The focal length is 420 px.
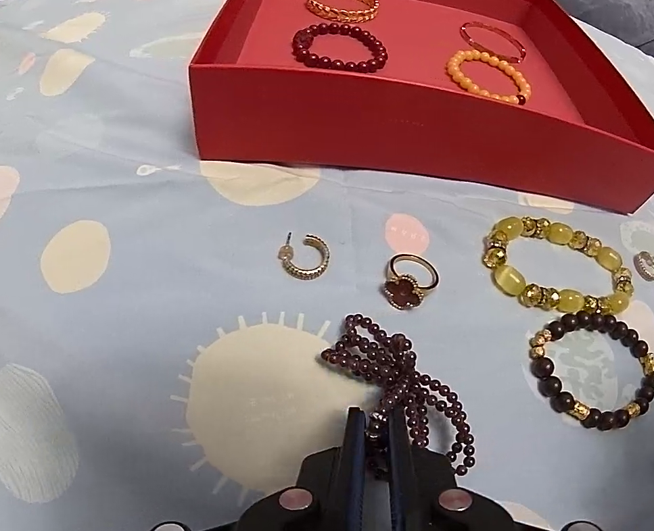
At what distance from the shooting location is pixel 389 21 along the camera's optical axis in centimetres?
27.9

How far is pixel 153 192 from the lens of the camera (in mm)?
167

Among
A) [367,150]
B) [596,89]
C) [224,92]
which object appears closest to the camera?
[224,92]

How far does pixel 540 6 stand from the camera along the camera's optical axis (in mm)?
285

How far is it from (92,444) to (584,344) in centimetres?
19.4

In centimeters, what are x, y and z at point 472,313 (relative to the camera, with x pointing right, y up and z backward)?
(5.6, -1.8, -15.3)

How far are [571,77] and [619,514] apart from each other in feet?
0.95

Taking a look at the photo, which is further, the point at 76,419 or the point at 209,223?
the point at 209,223

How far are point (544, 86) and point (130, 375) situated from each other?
31.3cm

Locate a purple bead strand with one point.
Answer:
(395, 375)

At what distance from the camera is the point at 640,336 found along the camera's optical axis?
0.16 metres

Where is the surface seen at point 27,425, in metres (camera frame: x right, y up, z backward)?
(-0.109, -0.052, -0.112)

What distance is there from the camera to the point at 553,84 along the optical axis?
265 millimetres

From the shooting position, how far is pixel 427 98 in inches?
5.82

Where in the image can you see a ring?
(409, 281)

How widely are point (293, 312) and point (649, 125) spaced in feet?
0.74

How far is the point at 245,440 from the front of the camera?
0.12 m

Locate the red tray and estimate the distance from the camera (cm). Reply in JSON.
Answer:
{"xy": [416, 149], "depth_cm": 17.1}

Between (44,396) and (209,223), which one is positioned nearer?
(44,396)

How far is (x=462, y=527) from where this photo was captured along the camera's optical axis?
63 millimetres
